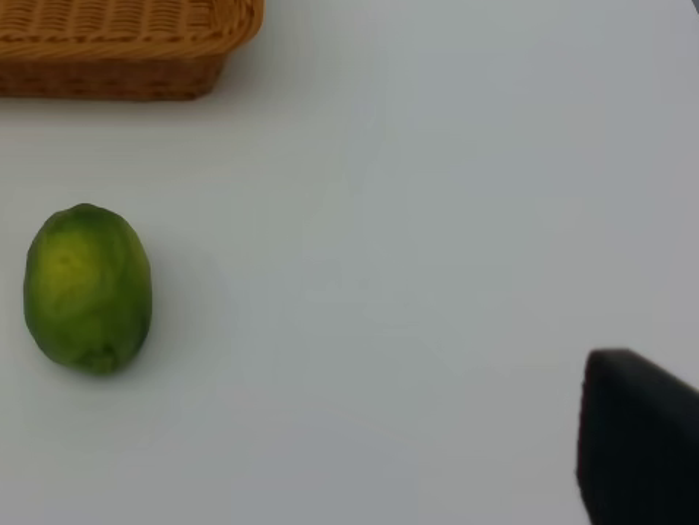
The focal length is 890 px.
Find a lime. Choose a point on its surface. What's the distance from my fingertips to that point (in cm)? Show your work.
Where the fingertips would meet: at (253, 398), depth ≈ 12.0 cm
Lime: at (88, 285), depth ≈ 38.5 cm
Forward = object depth − fingertip depth = 38.5 − 12.0 = 26.5 cm
Right of the fingertips ≈ -6.6 cm
Down from the fingertips ≈ 1.7 cm
Straight-line distance = √(forward² + right² + down²) = √(26.5² + (-6.6)² + 1.7²) = 27.4 cm
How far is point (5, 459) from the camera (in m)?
0.394
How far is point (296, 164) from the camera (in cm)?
52.0
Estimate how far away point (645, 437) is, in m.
0.101
